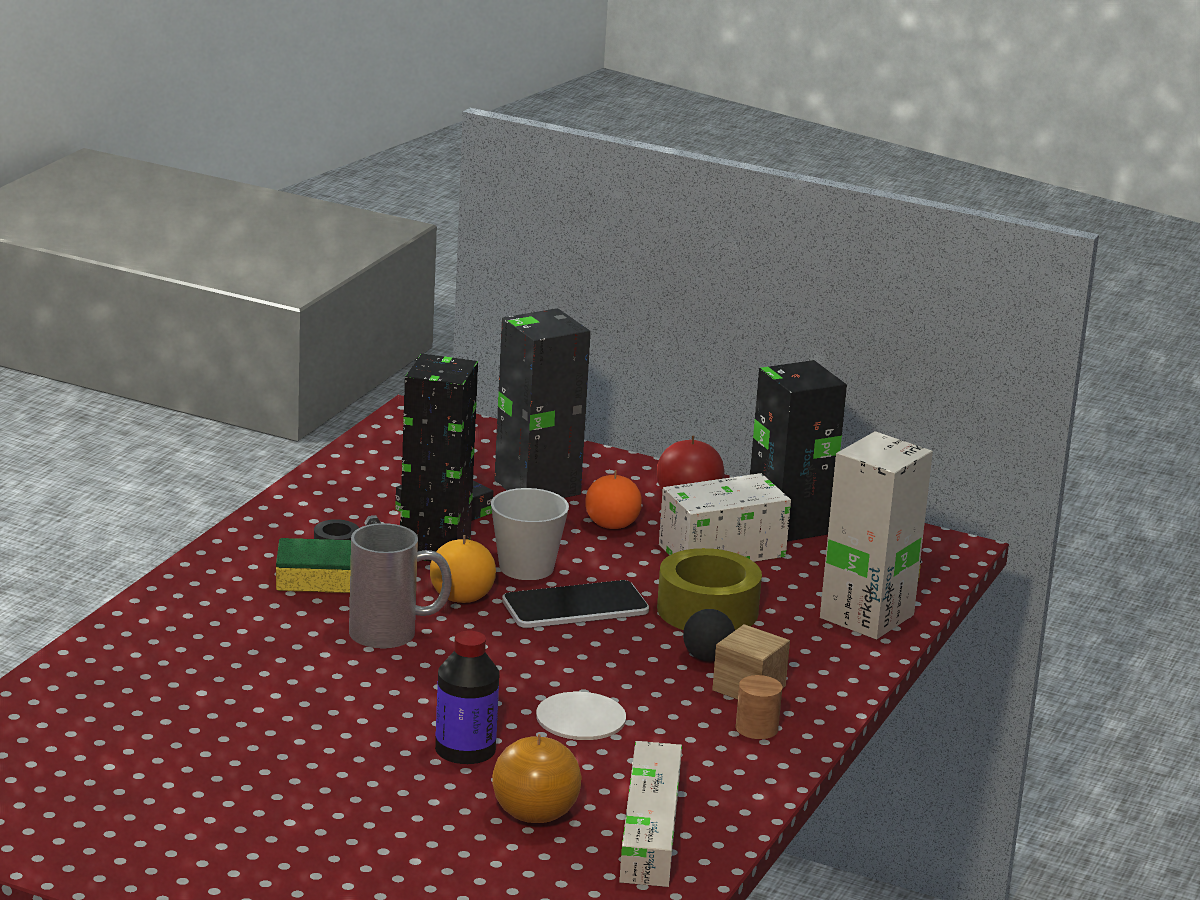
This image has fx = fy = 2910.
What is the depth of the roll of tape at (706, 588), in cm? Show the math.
True size: about 10.8 cm
Endpoints: (658, 588), (760, 588)
Size in the image = 760 - 658 = 102 px
Distance from the camera = focal length * true size / size in the image = 2910 * 10.8 / 102 = 308.1 cm
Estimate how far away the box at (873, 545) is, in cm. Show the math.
True size: about 21.5 cm
Endpoints: (863, 634), (886, 435)
Size in the image = sqrt((886 - 863)^2 + (634 - 435)^2) = 200 px
Distance from the camera = focal length * true size / size in the image = 2910 * 21.5 / 200 = 312.8 cm
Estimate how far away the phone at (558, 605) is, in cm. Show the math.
True size: about 14.8 cm
Endpoints: (509, 611), (641, 596)
Size in the image = sqrt((641 - 509)^2 + (611 - 596)^2) = 133 px
Distance from the camera = focal length * true size / size in the image = 2910 * 14.8 / 133 = 323.8 cm
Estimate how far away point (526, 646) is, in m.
3.04
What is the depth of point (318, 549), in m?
3.14
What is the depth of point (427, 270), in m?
5.23
